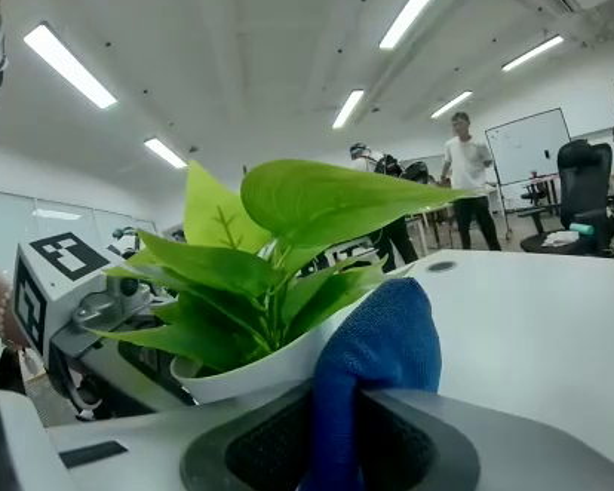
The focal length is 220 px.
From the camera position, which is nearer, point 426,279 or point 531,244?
point 426,279

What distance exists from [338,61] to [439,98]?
2.80 metres

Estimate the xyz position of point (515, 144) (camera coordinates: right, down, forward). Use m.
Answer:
(2.905, -1.551, 2.273)

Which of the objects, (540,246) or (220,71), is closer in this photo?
(540,246)

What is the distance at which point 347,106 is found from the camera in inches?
131.72

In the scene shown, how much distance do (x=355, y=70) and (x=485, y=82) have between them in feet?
9.91

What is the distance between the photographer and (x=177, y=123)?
3683 millimetres

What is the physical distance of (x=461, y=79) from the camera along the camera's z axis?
3480 mm

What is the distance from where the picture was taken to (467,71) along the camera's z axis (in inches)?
126.89

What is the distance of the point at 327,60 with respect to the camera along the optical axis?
310.6cm

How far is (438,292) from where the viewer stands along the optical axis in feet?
0.95

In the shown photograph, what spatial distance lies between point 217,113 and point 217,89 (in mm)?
608

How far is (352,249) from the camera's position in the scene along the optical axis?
2298 mm

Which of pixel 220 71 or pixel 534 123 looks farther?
pixel 220 71

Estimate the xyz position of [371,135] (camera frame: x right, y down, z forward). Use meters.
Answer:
(1.467, -2.650, 4.957)

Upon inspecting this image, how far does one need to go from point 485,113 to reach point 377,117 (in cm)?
256.5

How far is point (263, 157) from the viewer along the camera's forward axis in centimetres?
484.2

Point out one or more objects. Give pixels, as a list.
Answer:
- blue cloth [375,334]
